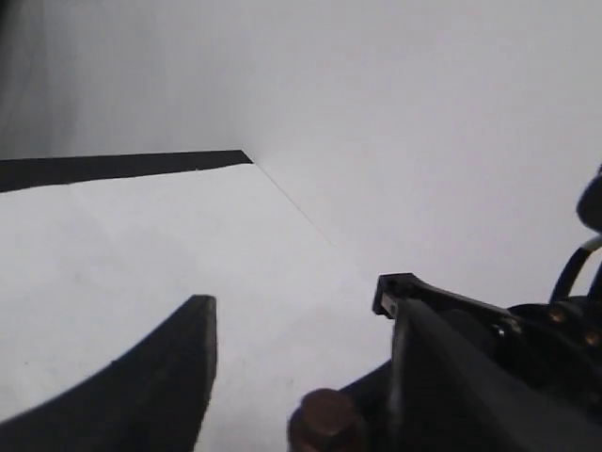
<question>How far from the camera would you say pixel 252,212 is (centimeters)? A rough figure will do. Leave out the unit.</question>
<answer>75</answer>
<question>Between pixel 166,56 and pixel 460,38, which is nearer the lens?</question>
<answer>pixel 460,38</answer>
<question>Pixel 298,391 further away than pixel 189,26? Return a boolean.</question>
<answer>false</answer>
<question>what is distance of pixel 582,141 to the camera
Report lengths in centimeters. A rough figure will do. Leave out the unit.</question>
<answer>59</answer>
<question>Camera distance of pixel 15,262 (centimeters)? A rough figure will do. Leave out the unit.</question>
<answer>44</answer>
